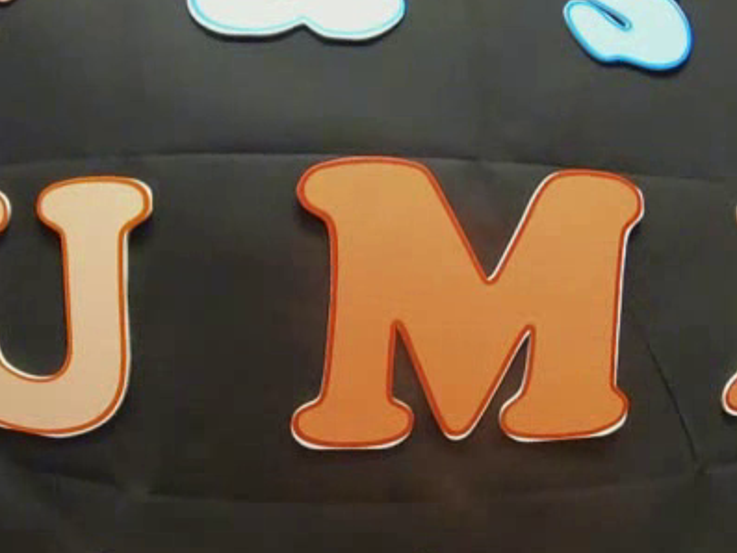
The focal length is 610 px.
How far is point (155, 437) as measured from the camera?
56.0 cm

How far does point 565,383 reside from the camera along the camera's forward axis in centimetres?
59.9

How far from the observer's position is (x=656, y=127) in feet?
2.036

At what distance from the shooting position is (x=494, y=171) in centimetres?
59.2

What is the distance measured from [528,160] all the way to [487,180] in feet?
0.182

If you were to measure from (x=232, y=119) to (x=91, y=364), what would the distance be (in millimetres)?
322

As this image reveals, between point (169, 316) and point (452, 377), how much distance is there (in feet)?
0.957

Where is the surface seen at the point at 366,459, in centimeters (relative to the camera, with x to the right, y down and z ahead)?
(0.3, 21.4, 58.4)

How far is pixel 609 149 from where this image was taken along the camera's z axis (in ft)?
2.007

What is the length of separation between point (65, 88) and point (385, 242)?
391 millimetres

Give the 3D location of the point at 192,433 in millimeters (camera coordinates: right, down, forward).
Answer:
(-177, 184, 563)

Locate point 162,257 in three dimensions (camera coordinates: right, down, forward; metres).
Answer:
(-0.203, -0.022, 0.556)

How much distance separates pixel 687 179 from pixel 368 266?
408mm

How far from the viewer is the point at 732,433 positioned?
2.103ft

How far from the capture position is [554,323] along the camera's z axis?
1.952 ft

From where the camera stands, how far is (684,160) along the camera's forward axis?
2.050 ft

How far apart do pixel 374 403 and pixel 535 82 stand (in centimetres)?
42.5

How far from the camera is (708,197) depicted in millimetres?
629
